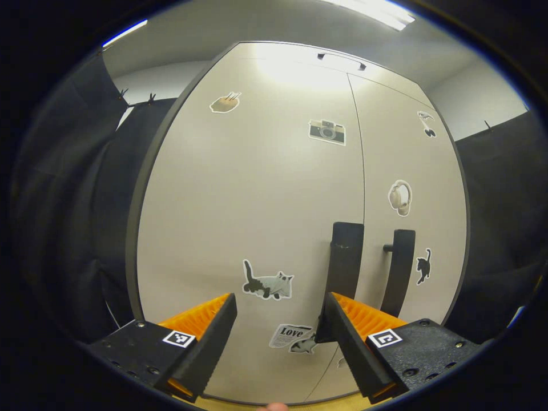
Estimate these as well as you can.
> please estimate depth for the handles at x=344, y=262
About 5.7 in
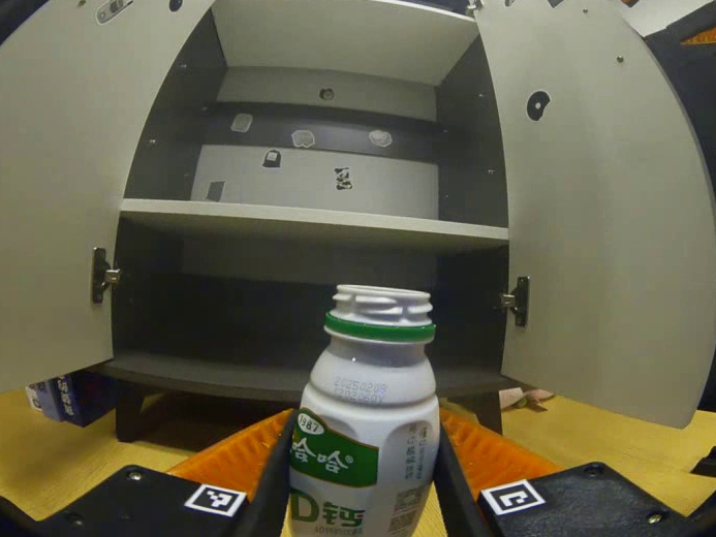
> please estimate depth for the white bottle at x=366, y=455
About 3.5 in
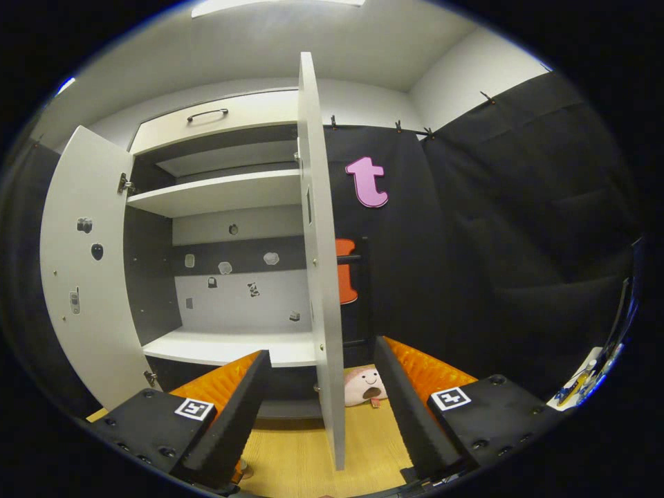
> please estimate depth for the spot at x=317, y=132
About 7.4 in
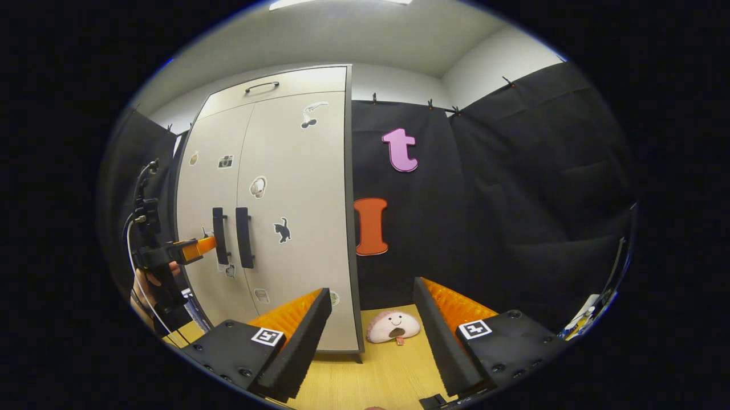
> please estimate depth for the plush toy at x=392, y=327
About 25.6 in
